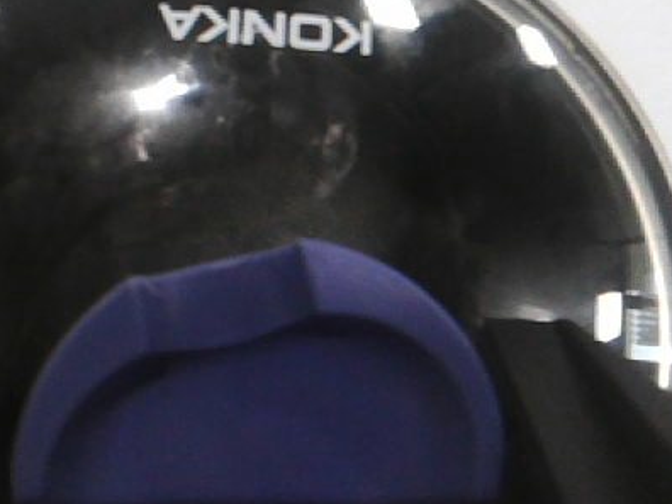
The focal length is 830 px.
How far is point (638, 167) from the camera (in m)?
0.151
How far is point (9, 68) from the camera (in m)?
0.145
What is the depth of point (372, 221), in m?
0.143
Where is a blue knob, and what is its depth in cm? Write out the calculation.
Location: (263, 433)
Opposite edges: (21, 428), (503, 428)
Size in the image = 503 − 21 = 482 px
Real size ≈ 5.4 cm
Depth = focal length × real size / size in the image = 830 × 5.4 / 482 = 9.3 cm
